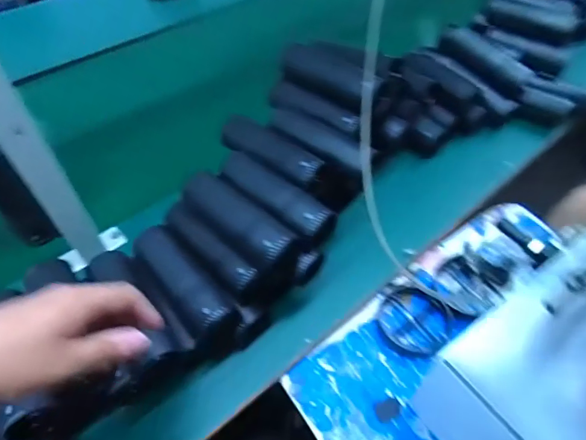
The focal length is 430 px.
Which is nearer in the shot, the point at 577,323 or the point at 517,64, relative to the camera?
the point at 577,323

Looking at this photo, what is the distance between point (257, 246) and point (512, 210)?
0.47 metres

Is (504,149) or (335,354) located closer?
(335,354)

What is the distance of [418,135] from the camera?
724 millimetres

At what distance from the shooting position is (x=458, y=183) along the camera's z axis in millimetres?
902

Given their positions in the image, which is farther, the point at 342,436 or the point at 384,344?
the point at 384,344

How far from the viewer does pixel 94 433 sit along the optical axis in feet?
1.58

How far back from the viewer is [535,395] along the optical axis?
1.293 ft

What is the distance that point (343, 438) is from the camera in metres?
0.50

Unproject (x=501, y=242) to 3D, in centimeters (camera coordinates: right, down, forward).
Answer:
(34.2, 3.7, 69.6)

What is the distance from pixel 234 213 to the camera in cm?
51.6

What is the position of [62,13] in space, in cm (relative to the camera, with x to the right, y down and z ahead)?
(-63.0, -56.5, 116.5)

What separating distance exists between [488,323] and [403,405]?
0.562 feet

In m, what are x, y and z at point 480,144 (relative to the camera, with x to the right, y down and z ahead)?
(0.387, -0.155, 0.874)

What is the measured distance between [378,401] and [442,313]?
0.16 metres

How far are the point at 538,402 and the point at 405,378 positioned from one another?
0.18m

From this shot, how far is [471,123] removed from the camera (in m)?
0.82

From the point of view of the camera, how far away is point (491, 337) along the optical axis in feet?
1.39

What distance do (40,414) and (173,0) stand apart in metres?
1.19

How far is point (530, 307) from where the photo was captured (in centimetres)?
43.8

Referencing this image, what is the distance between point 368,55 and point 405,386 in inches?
16.72

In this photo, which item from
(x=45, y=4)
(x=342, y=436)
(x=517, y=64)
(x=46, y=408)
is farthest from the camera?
(x=45, y=4)

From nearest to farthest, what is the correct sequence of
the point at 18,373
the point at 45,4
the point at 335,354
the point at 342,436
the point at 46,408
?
the point at 18,373 < the point at 46,408 < the point at 342,436 < the point at 335,354 < the point at 45,4
